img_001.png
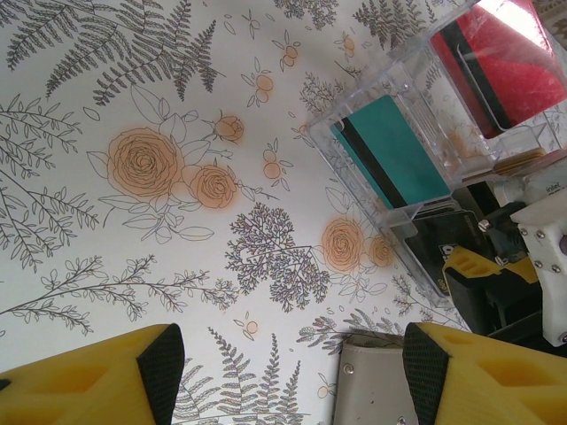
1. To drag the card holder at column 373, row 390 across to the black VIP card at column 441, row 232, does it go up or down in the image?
up
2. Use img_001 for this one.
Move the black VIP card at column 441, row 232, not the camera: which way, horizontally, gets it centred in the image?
left
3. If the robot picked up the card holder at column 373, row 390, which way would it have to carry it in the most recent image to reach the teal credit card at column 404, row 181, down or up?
up
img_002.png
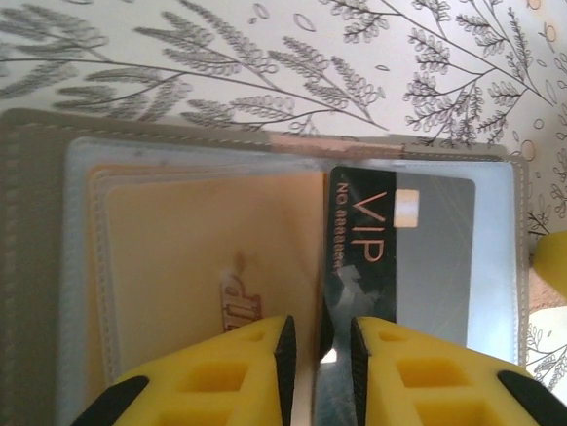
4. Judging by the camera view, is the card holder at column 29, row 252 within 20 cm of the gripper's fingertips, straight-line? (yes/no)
yes
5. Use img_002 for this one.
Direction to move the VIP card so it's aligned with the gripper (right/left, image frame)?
left
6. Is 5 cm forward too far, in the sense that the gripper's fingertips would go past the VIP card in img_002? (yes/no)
yes
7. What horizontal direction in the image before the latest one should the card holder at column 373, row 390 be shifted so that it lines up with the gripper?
left
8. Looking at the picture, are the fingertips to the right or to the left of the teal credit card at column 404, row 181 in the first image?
left
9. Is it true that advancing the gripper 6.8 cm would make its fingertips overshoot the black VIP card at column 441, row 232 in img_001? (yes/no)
no
